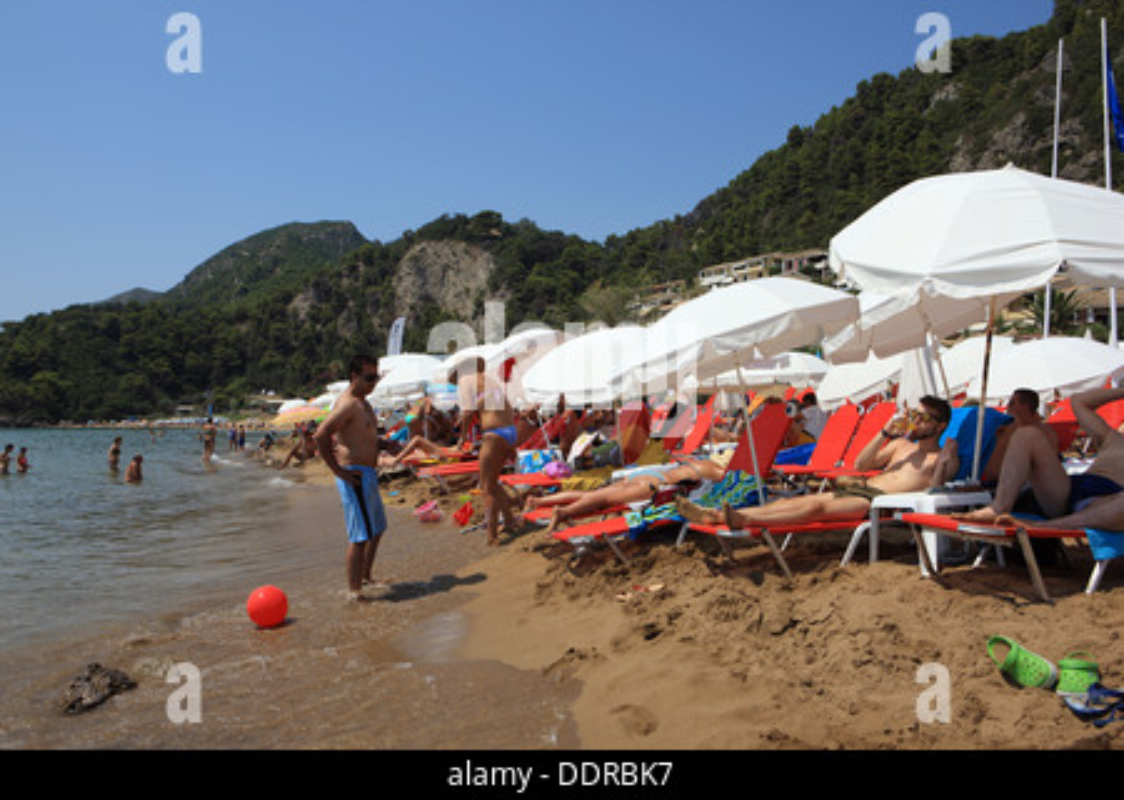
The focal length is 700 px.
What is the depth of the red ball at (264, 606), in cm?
468.8
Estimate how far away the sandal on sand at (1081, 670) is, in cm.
247.5
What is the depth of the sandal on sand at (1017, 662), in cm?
257.1
